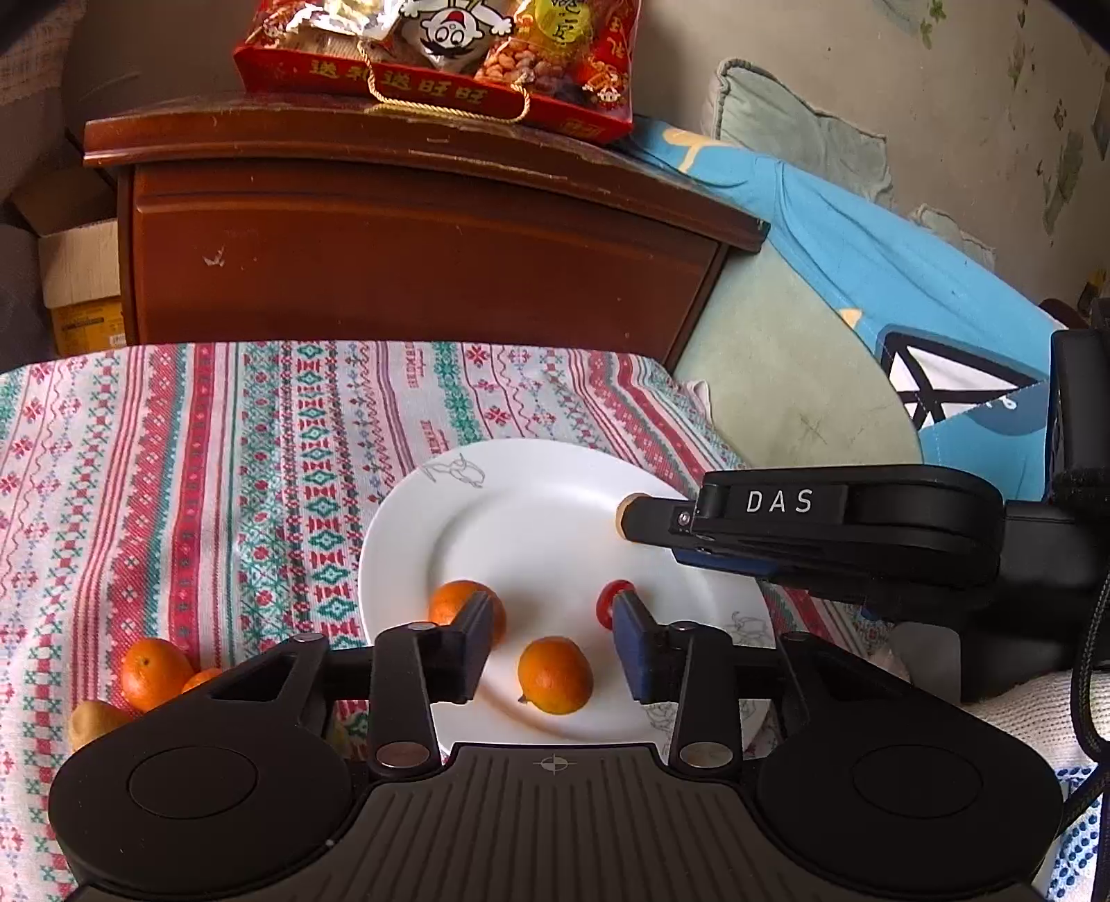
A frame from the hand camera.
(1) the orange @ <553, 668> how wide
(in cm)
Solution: Roughly 2.7 centimeters
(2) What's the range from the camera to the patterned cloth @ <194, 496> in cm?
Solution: Roughly 20.6 centimeters
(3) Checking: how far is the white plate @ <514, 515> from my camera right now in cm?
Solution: Roughly 26.6 centimeters
